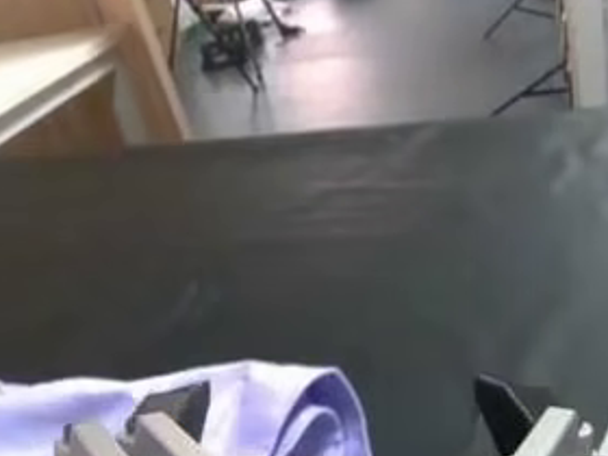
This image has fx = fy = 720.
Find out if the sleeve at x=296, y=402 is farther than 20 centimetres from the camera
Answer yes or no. yes
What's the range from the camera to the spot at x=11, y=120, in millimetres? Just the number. 1065
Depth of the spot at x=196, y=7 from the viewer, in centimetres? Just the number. 378.4
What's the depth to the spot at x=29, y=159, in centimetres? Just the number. 75.0
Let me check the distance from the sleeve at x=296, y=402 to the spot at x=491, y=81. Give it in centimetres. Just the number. 265.3
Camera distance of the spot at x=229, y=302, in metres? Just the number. 0.434
